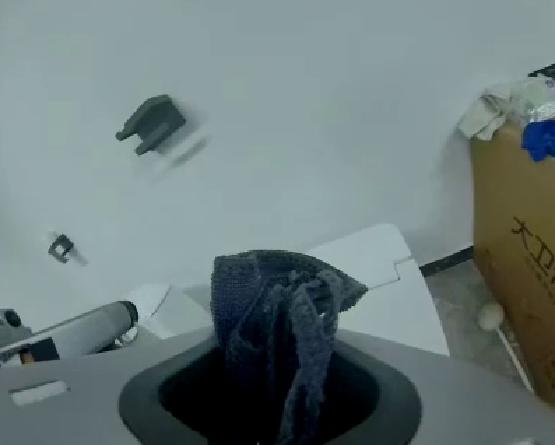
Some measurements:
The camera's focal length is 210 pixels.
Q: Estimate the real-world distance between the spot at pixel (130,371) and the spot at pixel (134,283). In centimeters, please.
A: roughly 137.7 cm
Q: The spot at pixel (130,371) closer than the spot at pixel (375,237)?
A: yes
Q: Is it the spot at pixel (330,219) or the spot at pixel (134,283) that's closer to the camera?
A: the spot at pixel (330,219)
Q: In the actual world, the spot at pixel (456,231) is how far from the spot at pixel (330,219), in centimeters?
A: roughly 53.7 cm
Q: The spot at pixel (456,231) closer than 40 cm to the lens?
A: no
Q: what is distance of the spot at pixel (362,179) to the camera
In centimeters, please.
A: roughly 62.2 cm
